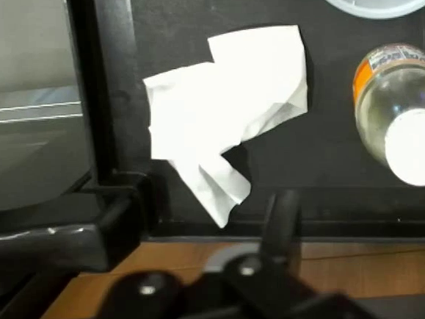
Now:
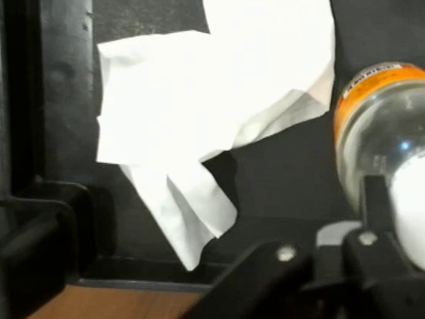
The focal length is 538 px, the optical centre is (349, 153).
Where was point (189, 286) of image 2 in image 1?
[223, 238]
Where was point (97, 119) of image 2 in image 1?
[149, 128]
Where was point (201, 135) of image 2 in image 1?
[219, 135]
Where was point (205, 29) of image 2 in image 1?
[213, 61]
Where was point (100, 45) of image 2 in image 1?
[145, 80]
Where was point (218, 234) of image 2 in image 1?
[239, 201]
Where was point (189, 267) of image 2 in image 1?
[221, 226]
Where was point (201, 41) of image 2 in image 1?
[212, 70]
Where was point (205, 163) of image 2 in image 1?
[223, 155]
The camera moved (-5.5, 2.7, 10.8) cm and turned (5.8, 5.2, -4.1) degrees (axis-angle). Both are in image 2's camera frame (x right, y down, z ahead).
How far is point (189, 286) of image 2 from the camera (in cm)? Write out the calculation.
Match in image 1: (223, 238)
Lens distortion: small
Without the rotation = (223, 238) rotated by (-5.8, -5.2, 4.1) degrees = (159, 286)
Shift in x = 159 - 189 = -30 px
Pixels from centre = 159 - 349 = -190 px
Depth = (focal length * move right - pixels from centre * move ahead) / shift = (538 * (-5.5) - (-190) * 10.8) / (-30) = (-2959 - (-2052)) / (-30) = -907 / (-30) = 30.2 cm
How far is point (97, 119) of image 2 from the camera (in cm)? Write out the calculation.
Match in image 1: (149, 128)
Lens distortion: small
Without the rotation = (149, 128) rotated by (-5.8, -5.2, 4.1) degrees = (92, 166)
Shift in y = 166 - 119 = 47 px
Pixels from centre = 166 - 153 = 13 px
Depth = (focal length * move down - pixels from centre * move ahead) / shift = (538 * 2.7 - 13 * 10.8) / 47 = (1452.6 - 140.4) / 47 = 1312.2 / 47 = 27.9 cm
